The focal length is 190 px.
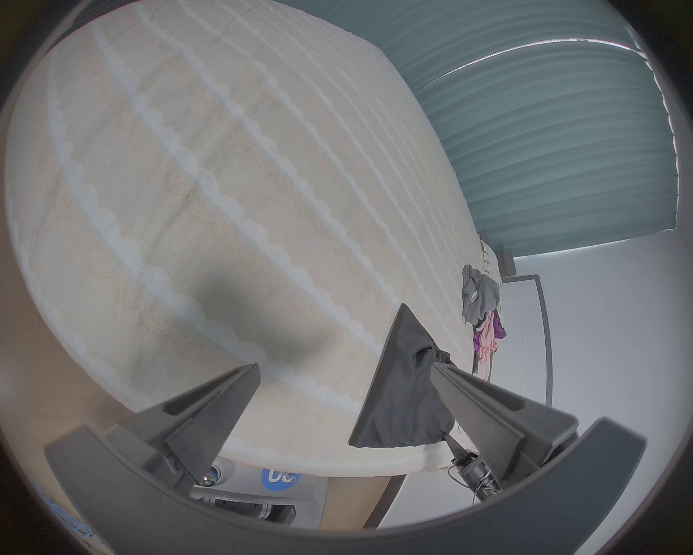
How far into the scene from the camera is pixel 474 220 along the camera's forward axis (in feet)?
4.877

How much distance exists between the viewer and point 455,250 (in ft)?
1.902

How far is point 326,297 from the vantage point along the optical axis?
18.5 cm

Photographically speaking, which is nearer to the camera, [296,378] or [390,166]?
[296,378]

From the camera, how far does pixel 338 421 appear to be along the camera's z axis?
17.2cm

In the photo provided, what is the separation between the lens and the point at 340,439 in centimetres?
16.9

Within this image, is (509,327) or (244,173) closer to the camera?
(244,173)

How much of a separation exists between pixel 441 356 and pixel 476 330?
517 mm

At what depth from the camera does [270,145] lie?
15.6 centimetres

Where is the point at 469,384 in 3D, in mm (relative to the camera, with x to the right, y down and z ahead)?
(50, 43, 61)

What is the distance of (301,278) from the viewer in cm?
16.8

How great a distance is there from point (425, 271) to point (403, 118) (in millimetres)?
500

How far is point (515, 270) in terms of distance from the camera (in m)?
1.347

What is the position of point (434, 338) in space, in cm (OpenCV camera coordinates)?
(18.6, 12.8, 36.4)

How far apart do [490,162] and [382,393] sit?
168.9 centimetres

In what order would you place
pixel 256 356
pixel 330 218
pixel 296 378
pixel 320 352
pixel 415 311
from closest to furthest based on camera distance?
1. pixel 256 356
2. pixel 296 378
3. pixel 320 352
4. pixel 330 218
5. pixel 415 311

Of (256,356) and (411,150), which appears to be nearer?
(256,356)

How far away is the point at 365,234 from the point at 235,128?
18.8 cm

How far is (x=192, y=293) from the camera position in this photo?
0.342ft

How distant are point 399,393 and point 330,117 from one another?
40.7 cm

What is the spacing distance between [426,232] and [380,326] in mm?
262

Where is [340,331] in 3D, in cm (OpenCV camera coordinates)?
(-0.5, 5.6, 19.2)

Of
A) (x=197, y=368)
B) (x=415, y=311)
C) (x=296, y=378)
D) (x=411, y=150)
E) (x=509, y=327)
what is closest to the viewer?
(x=197, y=368)
